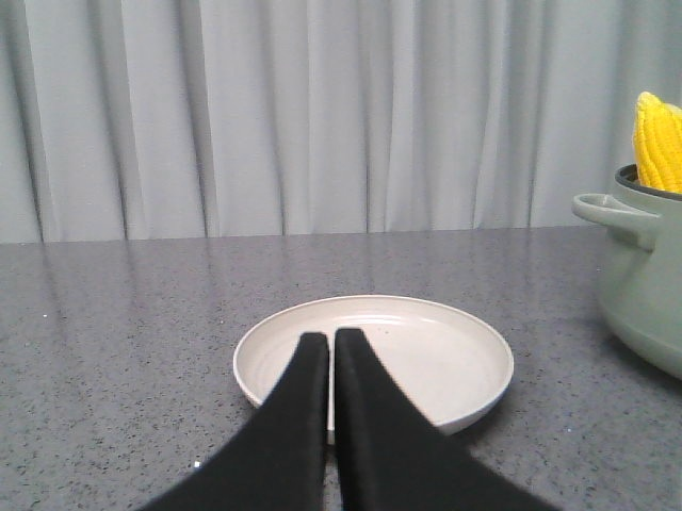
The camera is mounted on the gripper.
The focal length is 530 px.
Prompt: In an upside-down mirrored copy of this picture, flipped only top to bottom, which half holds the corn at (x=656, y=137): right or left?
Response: Right

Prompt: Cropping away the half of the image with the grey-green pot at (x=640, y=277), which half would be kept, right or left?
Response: Left

